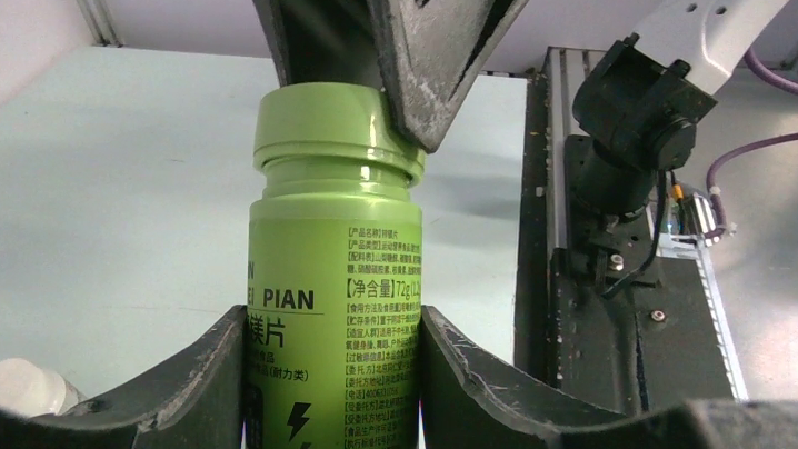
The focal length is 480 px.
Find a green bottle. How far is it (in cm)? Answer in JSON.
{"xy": [332, 292], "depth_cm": 11.5}
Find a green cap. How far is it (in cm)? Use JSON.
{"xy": [322, 118], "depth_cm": 11.7}
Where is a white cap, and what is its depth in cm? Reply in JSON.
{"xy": [25, 389], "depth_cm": 28.7}
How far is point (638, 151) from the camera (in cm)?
36.4
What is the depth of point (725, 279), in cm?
41.0
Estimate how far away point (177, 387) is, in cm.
8.4
